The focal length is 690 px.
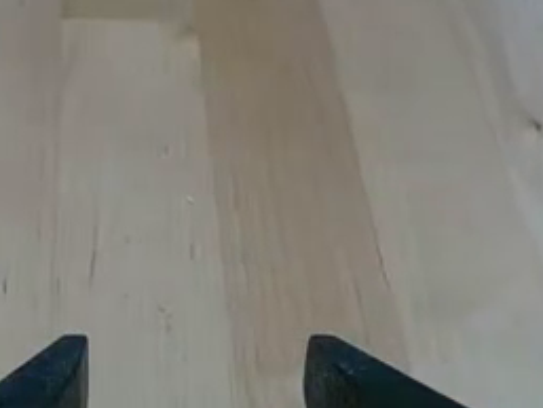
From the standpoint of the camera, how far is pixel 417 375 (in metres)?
0.19

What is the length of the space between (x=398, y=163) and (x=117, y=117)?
3.52 inches

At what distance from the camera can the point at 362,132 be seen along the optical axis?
232 millimetres

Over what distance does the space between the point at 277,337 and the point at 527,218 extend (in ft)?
0.30

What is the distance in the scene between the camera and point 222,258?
0.633 feet

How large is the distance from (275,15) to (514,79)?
86 millimetres

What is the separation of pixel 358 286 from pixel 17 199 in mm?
99

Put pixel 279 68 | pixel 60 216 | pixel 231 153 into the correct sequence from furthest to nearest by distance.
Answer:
1. pixel 279 68
2. pixel 231 153
3. pixel 60 216

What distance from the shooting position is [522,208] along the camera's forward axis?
0.751ft

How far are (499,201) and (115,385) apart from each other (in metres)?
0.13

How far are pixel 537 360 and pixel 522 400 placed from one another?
0.045 feet

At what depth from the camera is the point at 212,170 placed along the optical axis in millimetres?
210

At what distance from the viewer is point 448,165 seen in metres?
0.23

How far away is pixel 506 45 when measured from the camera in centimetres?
27.2

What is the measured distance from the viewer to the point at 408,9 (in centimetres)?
27.2

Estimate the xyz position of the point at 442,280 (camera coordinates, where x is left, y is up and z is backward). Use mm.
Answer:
(-47, -22, -207)

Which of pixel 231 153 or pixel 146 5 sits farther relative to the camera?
pixel 146 5

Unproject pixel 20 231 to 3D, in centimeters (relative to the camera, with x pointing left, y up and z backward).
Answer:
(7.0, -0.7, -18.3)

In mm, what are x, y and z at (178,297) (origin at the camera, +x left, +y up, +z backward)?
(25, -25, -183)

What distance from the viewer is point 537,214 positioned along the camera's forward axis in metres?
0.23

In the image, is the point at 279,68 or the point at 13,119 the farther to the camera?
the point at 279,68

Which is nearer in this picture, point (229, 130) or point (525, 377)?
point (525, 377)

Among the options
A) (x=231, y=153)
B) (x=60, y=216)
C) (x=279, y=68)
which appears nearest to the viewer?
(x=60, y=216)
